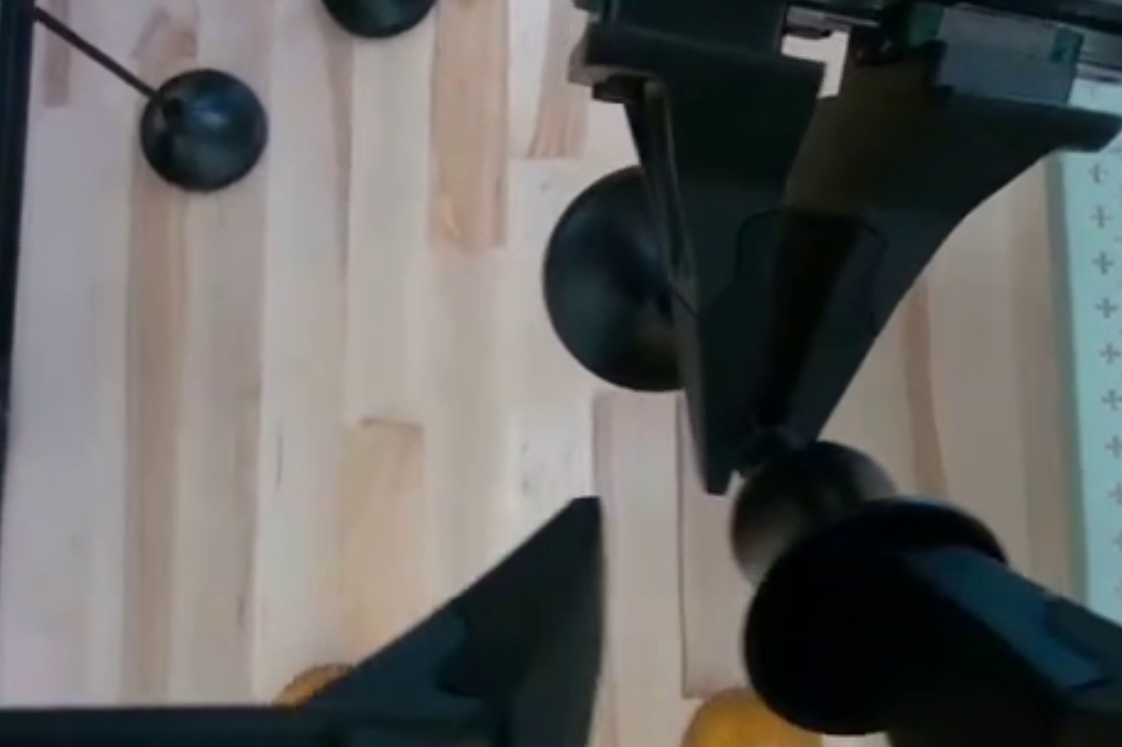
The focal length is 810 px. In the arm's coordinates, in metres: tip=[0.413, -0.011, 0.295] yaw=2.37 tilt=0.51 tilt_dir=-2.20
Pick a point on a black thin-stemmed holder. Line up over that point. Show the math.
Black thin-stemmed holder: pixel (390, 3)
Going straight down, the gripper lands at: (735, 545)
Error right in the image ≈ -0.179 m
Error up in the image ≈ 0.283 m
Image right, in the arm's axes = (cos(yaw), sin(yaw)) = (cos(2.37), sin(2.37)) = (-0.717, 0.697)
Image up, in the arm's axes = (-sin(yaw), cos(yaw)) = (-0.697, -0.717)
Move = error right × image right + error up × image up = -0.179 × (-0.717, 0.697) + 0.283 × (-0.697, -0.717) = (-0.069, -0.328) m
Goal = tip + move = (0.413, -0.011) + (-0.069, -0.328) = (0.344, -0.339) m
Length of the move = √((-0.069)² + (-0.328)²) = 0.335 m
Lined up before moving (within 0.02 m)? 0.335 ≥ 0.02, so no
